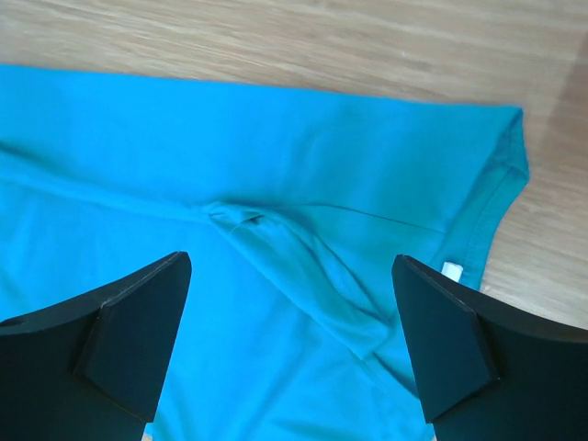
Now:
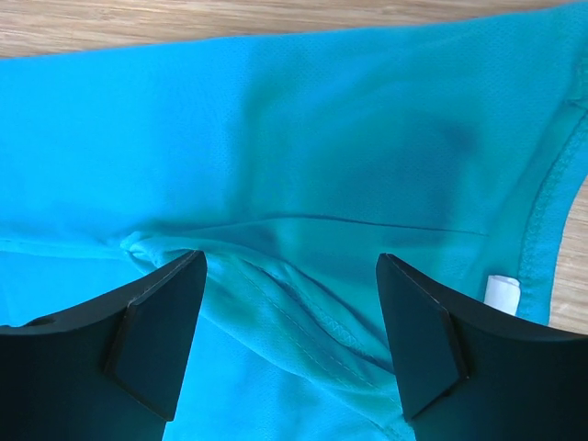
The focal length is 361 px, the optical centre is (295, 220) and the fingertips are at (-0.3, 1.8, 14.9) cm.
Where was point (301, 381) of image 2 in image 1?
[310, 322]
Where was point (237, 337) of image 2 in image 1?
[275, 281]
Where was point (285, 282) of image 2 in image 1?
[313, 249]
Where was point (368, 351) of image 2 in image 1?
[360, 304]
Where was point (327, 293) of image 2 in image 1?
[338, 260]
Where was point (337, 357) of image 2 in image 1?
[338, 305]
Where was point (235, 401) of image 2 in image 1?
[260, 333]
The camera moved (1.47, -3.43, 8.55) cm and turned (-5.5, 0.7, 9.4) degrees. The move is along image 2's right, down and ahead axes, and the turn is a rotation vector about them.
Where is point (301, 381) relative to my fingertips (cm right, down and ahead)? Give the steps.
In image 1: (310, 322)
Lens distortion: small
With the camera's turn undone = (310, 322) rotated by (5.5, -0.7, -9.4) degrees = (319, 282)
Shift in y = 282 − 381 = -99 px
Pixels from centre = 282 − 220 = 62 px
Depth = (focal length × move down − pixels from centre × move ahead) / shift = (361 × (-3.43) − 62 × 8.55) / (-99) = (-1238.23 − 530.1) / (-99) = -1768.33 / (-99) = 17.9 cm
Right of the camera = (x − centre x) × depth / focal length = (301 − 295) × 17.9 / 361 = 0.3 cm
Down from the camera = (y − centre y) × depth / focal length = (381 − 220) × 17.9 / 361 = 8.0 cm
Offset = (right, down, depth) − fingertips = (0.3, 8.0, 17.9) − (-0.3, 1.8, 14.9) = (0.6, 6.2, 3.0) cm
If I closed now, would that point be between the fingertips? no
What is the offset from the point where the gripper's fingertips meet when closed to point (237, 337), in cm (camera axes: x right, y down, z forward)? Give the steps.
In image 1: (275, 281)
Lens distortion: small
With the camera's turn undone = (275, 281) rotated by (5.5, -0.7, -9.4) degrees = (278, 249)
Shift in y = 249 − 337 = -88 px
Pixels from centre = 249 − 220 = 29 px
Depth = (focal length × move down − pixels from centre × move ahead) / shift = (361 × (-3.43) − 29 × 8.55) / (-88) = (-1238.23 − 247.95) / (-88) = -1486.18 / (-88) = 16.9 cm
Right of the camera = (x − centre x) × depth / focal length = (237 − 295) × 16.9 / 361 = -2.7 cm
Down from the camera = (y − centre y) × depth / focal length = (337 − 220) × 16.9 / 361 = 5.5 cm
Offset = (right, down, depth) − fingertips = (-2.7, 5.5, 16.9) − (-0.3, 1.8, 14.9) = (-2.4, 3.7, 2.0) cm
If I closed now, would that point be between the fingertips? no
